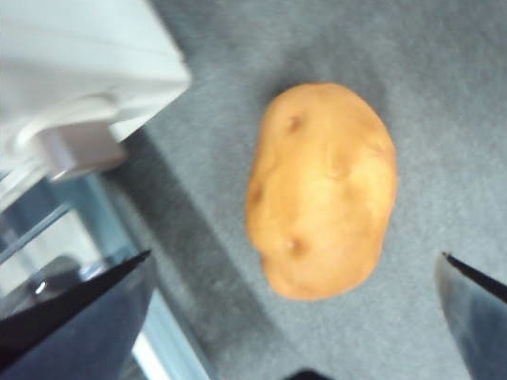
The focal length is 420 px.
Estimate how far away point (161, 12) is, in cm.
22.5
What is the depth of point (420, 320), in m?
0.22
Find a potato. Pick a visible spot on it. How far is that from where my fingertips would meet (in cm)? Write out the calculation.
Where the fingertips would meet: at (302, 261), depth ≈ 13.4 cm
Potato: at (320, 190), depth ≈ 16.3 cm
Ahead = object depth - fingertip depth = 16.3 - 13.4 = 2.9 cm
Right of the fingertips ≈ 0.7 cm
Down from the fingertips ≈ -2.2 cm
Total distance = sqrt(ahead^2 + right^2 + down^2) = sqrt(2.9^2 + 0.7^2 + (-2.2)^2) = 3.7 cm
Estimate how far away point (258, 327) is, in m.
0.24
